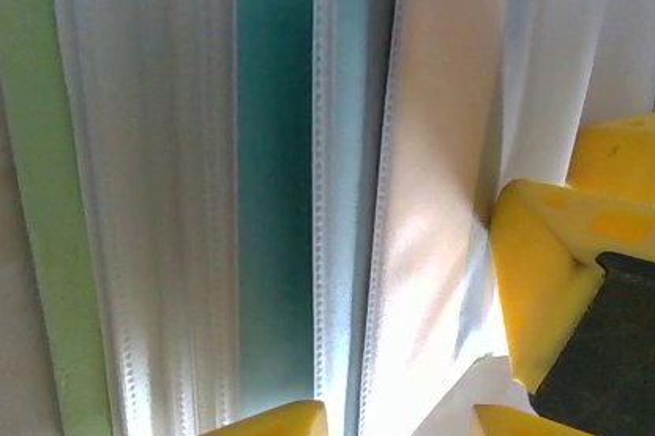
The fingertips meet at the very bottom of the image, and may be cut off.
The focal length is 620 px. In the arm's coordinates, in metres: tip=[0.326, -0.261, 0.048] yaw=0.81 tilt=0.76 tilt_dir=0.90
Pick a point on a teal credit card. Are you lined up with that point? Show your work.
Teal credit card: pixel (275, 171)
Where the gripper would land if it went straight down: (300, 358)
Offset right in the picture: about -0.002 m
Offset up in the picture: about 0.035 m
Picture right, in the arm's axes = (cos(yaw), sin(yaw)) = (cos(0.81), sin(0.81)) = (0.689, 0.724)
Picture up, in the arm's axes = (-sin(yaw), cos(yaw)) = (-0.724, 0.689)
Move = offset right * picture right + offset up * picture up = -0.002 * (0.689, 0.724) + 0.035 * (-0.724, 0.689) = (-0.027, 0.023) m
Goal = tip + move = (0.326, -0.261) + (-0.027, 0.023) = (0.299, -0.238) m
Length of the move = sqrt((-0.027)^2 + 0.023^2) = 0.035 m
Lined up (within 0.02 m)? 0.035 >= 0.02, so no
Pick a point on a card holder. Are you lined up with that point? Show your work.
Card holder: pixel (18, 139)
Where the gripper would land if it went straight down: (300, 358)
Offset right in the picture: about -0.035 m
Offset up in the picture: about 0.045 m
Picture right, in the arm's axes = (cos(yaw), sin(yaw)) = (cos(0.81), sin(0.81)) = (0.689, 0.724)
Picture up, in the arm's axes = (-sin(yaw), cos(yaw)) = (-0.724, 0.689)
Move = offset right * picture right + offset up * picture up = -0.035 * (0.689, 0.724) + 0.045 * (-0.724, 0.689) = (-0.057, 0.006) m
Goal = tip + move = (0.326, -0.261) + (-0.057, 0.006) = (0.269, -0.255) m
Length of the move = sqrt((-0.057)^2 + 0.006^2) = 0.057 m
Lined up (within 0.02 m)? 0.057 >= 0.02, so no
